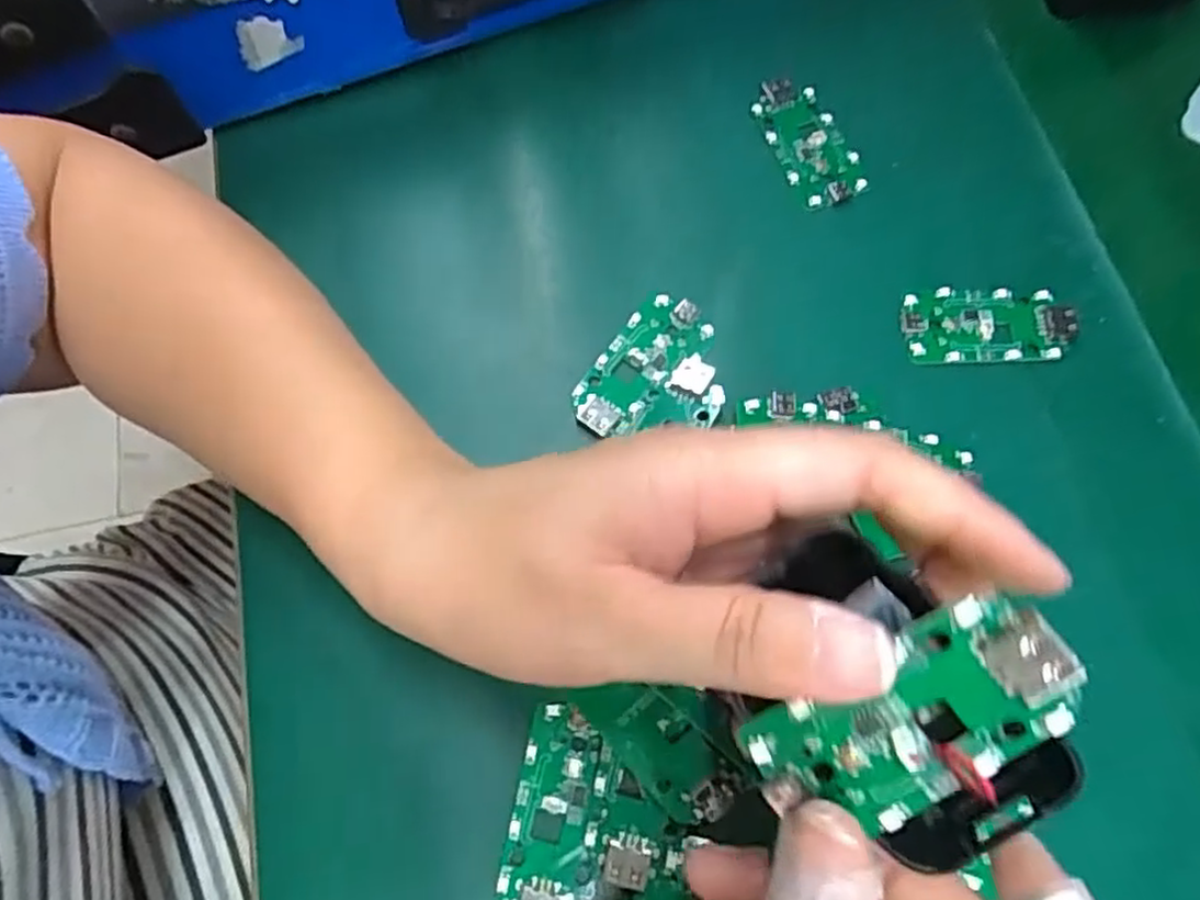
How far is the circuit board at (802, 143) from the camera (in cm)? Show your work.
Edges: (776, 79), (841, 204)
Physical size ≈ 6.0 cm
Size in pixels = √((841 − 776)² + (204 − 79)²) = 141 px
Focal length ≈ 780 px
Depth = focal length × physical size ÷ size in pixels = 780 × 6.0 ÷ 141 = 33.2 cm
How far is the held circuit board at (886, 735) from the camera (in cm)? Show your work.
Edges: (765, 781), (1045, 617)
Physical size ≈ 6.3 cm
Size in pixels = √((1045 − 765)² + (781 − 617)²) = 324 px
Depth = focal length × physical size ÷ size in pixels = 780 × 6.3 ÷ 324 = 15.2 cm
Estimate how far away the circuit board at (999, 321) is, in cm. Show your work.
Edges: (899, 326), (1078, 323)
Physical size ≈ 6.9 cm
Size in pixels = √((1078 − 899)² + (326 − 323)²) = 179 px
Depth = focal length × physical size ÷ size in pixels = 780 × 6.9 ÷ 179 = 30.1 cm
